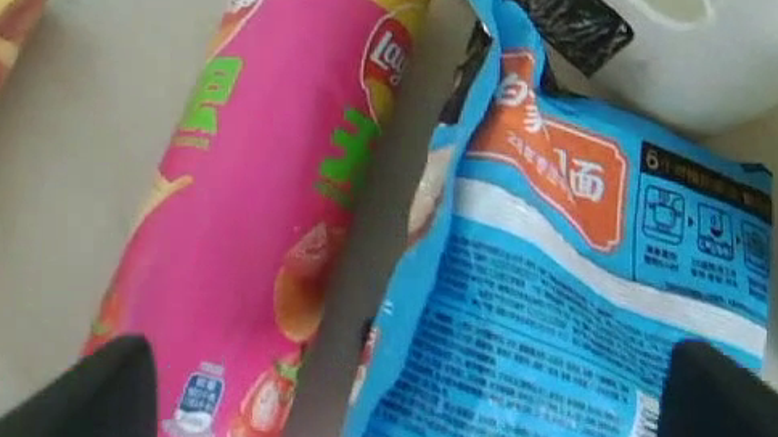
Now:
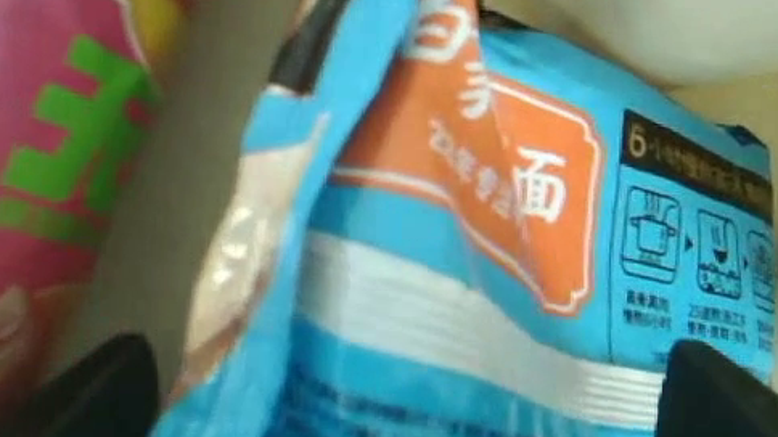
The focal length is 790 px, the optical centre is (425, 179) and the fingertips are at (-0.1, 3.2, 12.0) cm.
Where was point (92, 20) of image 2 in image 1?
[353, 99]
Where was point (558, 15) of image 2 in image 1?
[606, 89]
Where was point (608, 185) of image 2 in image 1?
[632, 184]
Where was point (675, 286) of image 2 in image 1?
[681, 246]
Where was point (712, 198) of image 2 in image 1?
[711, 197]
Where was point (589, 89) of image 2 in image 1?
[617, 128]
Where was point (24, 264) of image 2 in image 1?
[327, 212]
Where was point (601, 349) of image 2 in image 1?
[628, 273]
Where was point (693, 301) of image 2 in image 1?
[695, 257]
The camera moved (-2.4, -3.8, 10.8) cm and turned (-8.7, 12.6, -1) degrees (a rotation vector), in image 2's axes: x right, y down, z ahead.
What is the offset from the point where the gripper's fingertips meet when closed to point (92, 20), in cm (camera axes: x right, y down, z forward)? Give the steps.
Same point in image 1: (353, 99)
Lens distortion: small
With the camera's turn undone = (353, 99) rotated by (8.7, -12.6, 1) degrees = (169, -35)
Parallax in x = 169 - 92 = 77 px
Pixels from centre = 169 - 425 = -256 px
Depth = (focal length * move right - pixels from centre * move ahead) / parallax = (790 * (-2.4) - (-256) * 10.8) / 77 = (-1896 - (-2764.8)) / 77 = 868.8 / 77 = 11.3 cm
Right of the camera = (x - centre x) * depth / focal length = (92 - 425) * 11.3 / 790 = -4.8 cm
Down from the camera = (y - centre y) * depth / focal length = (20 - 179) * 11.3 / 790 = -2.3 cm
Offset = (right, down, depth) - fingertips = (-4.8, -2.3, 11.3) - (-0.1, 3.2, 12.0) = (-4.7, -5.5, -0.7) cm
Between the fingers? no
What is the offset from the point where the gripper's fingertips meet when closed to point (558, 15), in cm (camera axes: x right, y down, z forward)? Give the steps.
Same point in image 1: (606, 89)
Lens distortion: small
With the camera's turn undone = (606, 89) rotated by (8.7, -12.6, 1) degrees = (434, -30)
Parallax in x = 434 - 558 = -124 px
Pixels from centre = 434 - 425 = 9 px
Depth = (focal length * move right - pixels from centre * move ahead) / parallax = (790 * (-2.4) - 9 * 10.8) / (-124) = (-1896 - 97.2) / (-124) = -1993.2 / (-124) = 16.1 cm
Right of the camera = (x - centre x) * depth / focal length = (558 - 425) * 16.1 / 790 = 2.7 cm
Down from the camera = (y - centre y) * depth / focal length = (15 - 179) * 16.1 / 790 = -3.3 cm
Offset = (right, down, depth) - fingertips = (2.7, -3.3, 16.1) - (-0.1, 3.2, 12.0) = (2.8, -6.5, 4.1) cm
Between the fingers? no
